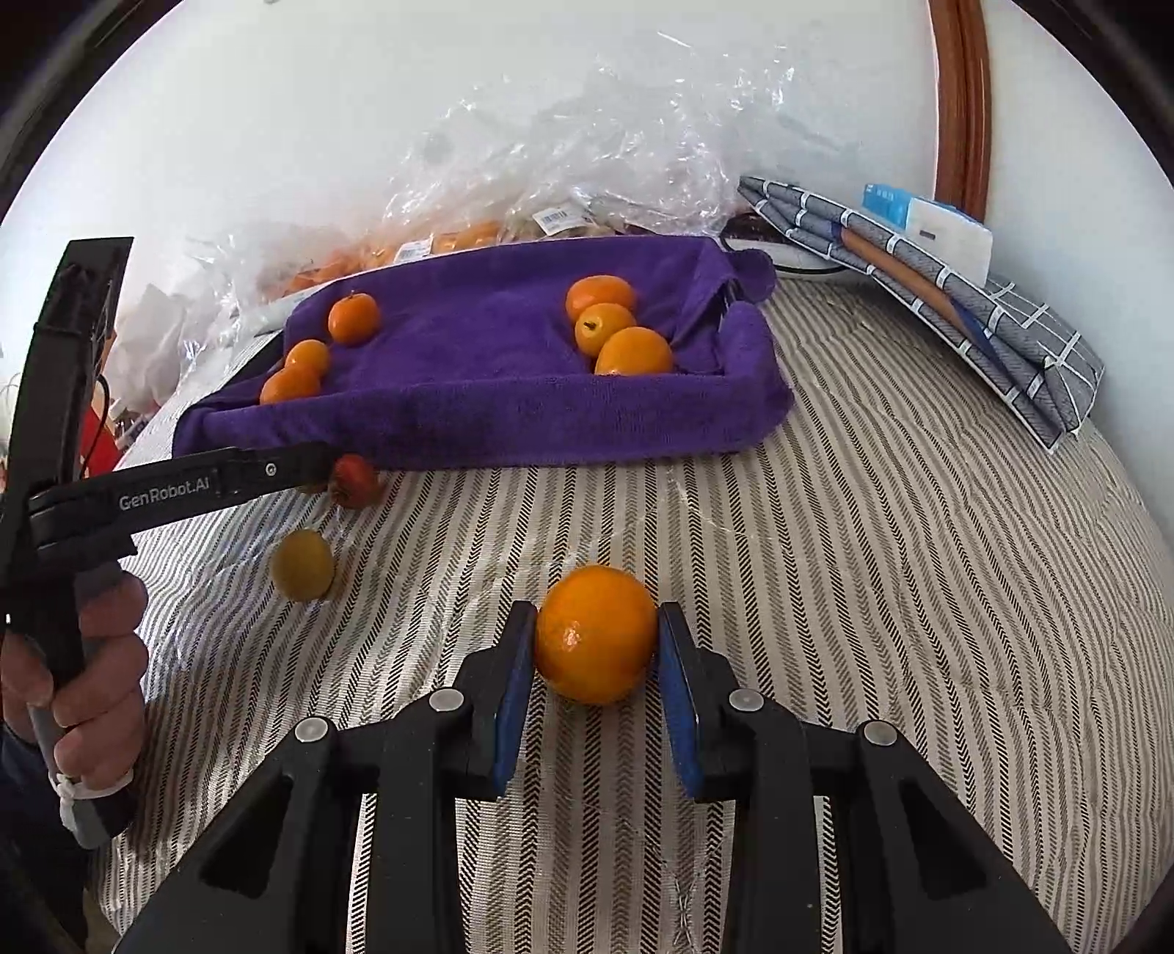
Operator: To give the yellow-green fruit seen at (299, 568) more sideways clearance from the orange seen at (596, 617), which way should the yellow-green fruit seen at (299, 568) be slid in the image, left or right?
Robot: left
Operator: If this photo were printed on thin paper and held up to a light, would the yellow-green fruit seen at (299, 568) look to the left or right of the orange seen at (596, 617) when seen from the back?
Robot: right
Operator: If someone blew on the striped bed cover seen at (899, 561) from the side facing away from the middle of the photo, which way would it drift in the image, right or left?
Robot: left
